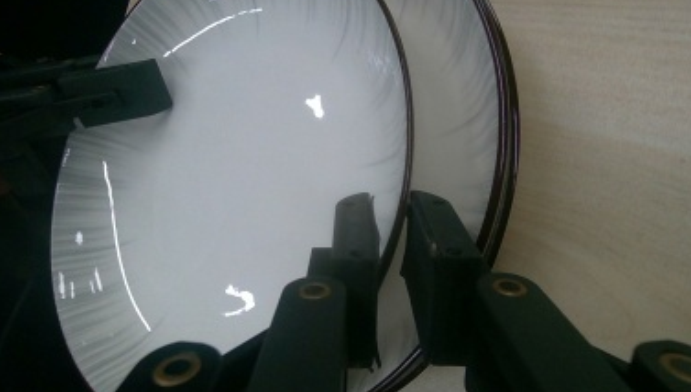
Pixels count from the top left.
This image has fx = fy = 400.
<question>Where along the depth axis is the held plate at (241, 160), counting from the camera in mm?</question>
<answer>187 millimeters</answer>
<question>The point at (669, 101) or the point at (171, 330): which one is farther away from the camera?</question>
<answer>the point at (171, 330)</answer>
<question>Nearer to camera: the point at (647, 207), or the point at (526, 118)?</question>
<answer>the point at (647, 207)</answer>
